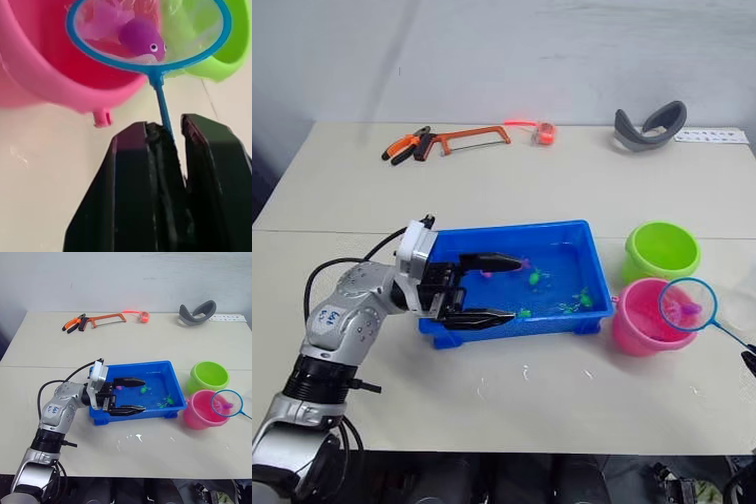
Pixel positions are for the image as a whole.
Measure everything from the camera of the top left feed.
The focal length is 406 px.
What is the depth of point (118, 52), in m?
0.176
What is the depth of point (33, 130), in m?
0.259
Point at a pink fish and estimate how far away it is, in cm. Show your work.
Location: (142, 37)
Opposite edges: (92, 19), (165, 49)
Span in pixels = sqrt((165 - 92)**2 + (49 - 19)**2) = 79 px
Physical span ~ 3.5 cm
Depth = focal length * physical span / span in pixels = 406 * 3.5 / 79 = 18.0 cm
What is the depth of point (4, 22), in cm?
16.8
